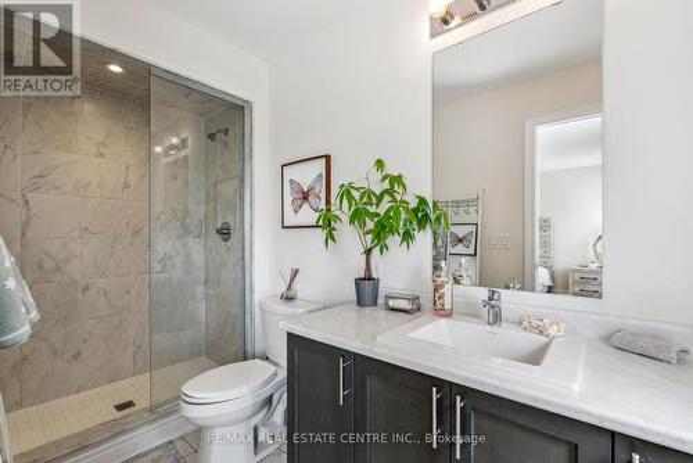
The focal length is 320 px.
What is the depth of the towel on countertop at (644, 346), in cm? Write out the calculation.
Endpoints: (609, 335), (687, 357)
Physical span ≈ 23.0 cm
Span in pixels = √((687 − 609)² + (357 − 335)²) = 81 px
Depth = focal length × physical span / span in pixels = 320 × 23.0 / 81 = 90.9 cm
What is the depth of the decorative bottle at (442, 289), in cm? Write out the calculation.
Endpoints: (442, 260), (442, 317)
Physical span ≈ 23.4 cm
Span in pixels = 317 − 260 = 57 px
Depth = focal length × physical span / span in pixels = 320 × 23.4 / 57 = 131.4 cm
